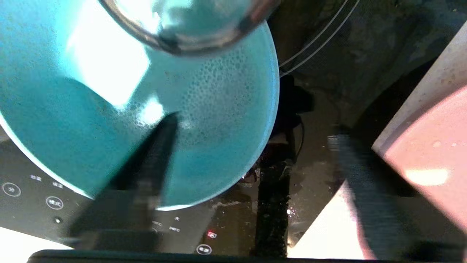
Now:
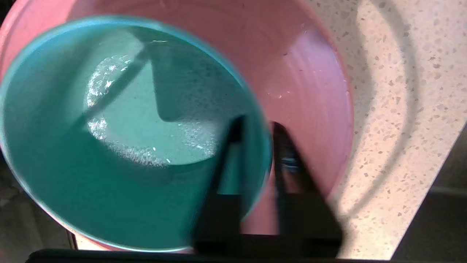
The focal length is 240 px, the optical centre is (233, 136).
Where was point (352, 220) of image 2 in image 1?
out of view
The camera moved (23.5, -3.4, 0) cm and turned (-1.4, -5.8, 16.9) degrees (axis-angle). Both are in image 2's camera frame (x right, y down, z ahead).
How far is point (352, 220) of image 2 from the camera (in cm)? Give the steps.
Match in image 1: out of view, so can't triangulate
Depth ≈ 20.1 cm
